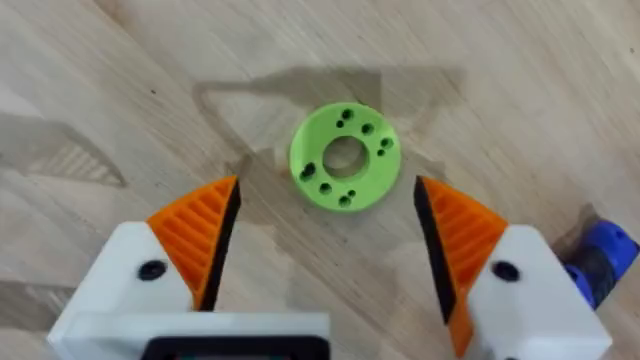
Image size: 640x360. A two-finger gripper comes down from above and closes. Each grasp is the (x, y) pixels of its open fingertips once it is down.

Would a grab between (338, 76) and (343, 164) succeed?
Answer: Yes

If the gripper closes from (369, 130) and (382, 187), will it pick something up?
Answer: No

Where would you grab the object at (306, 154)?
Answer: [[293, 197], [342, 157]]

